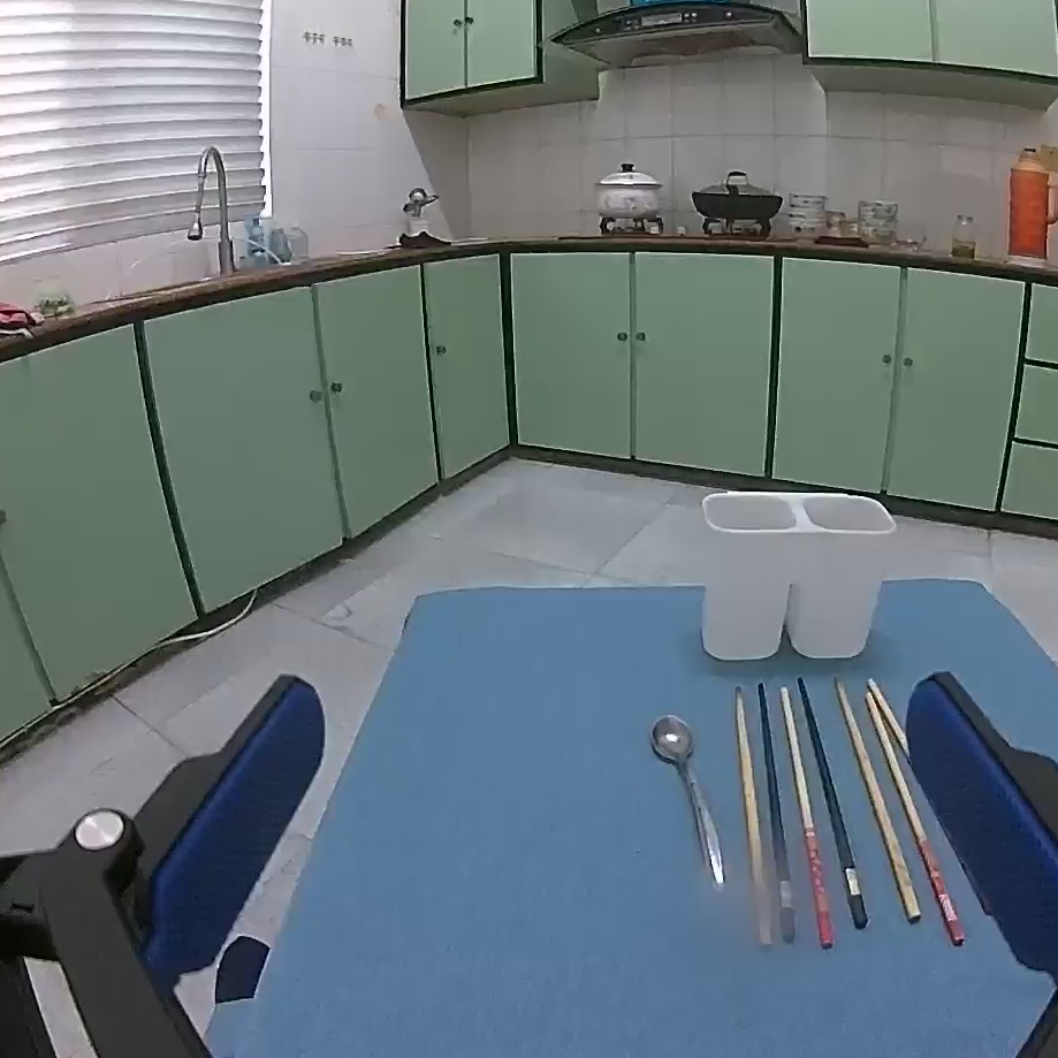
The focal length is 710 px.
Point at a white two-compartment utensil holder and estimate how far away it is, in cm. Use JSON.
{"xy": [794, 576], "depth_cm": 53.5}
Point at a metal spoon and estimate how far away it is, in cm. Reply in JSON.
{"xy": [689, 800], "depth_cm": 42.0}
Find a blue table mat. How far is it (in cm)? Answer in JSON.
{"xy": [591, 1002], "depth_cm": 28.3}
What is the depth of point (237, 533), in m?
1.480
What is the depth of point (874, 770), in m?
0.431
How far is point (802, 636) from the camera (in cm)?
55.3
